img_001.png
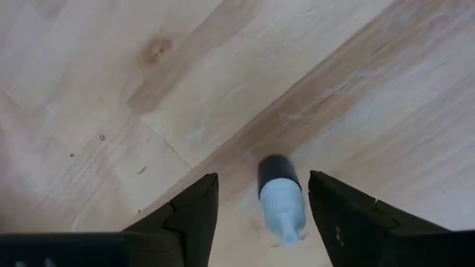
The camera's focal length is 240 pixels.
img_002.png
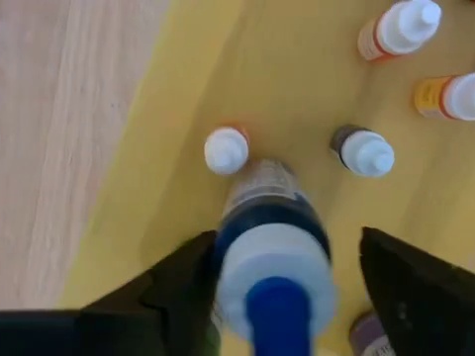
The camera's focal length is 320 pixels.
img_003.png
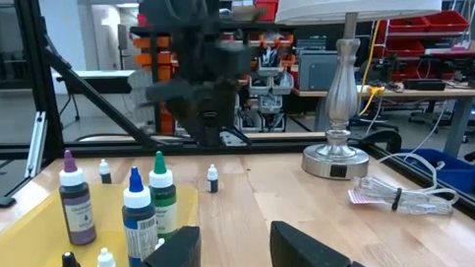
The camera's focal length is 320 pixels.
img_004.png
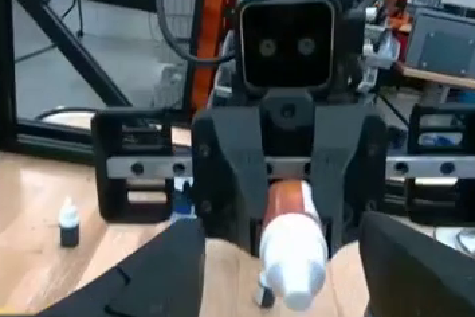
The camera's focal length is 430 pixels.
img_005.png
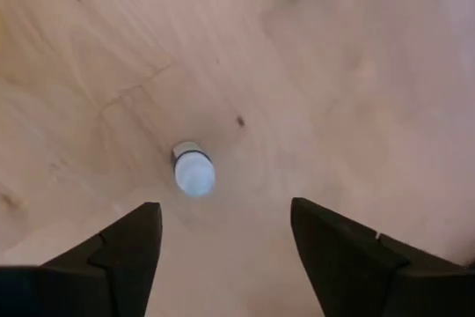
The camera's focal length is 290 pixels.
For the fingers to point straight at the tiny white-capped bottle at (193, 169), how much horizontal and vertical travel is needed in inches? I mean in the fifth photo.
0.5 in left and 0.4 in up, roughly.
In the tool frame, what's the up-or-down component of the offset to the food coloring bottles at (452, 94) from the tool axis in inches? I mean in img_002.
I'd say 1.8 in up.
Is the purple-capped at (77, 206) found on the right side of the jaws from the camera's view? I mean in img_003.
No
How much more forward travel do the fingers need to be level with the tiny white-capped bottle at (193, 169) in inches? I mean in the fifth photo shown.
About 0.5 in along the axis.
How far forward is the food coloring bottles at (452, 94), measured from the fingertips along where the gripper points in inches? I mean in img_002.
About 1.4 in.
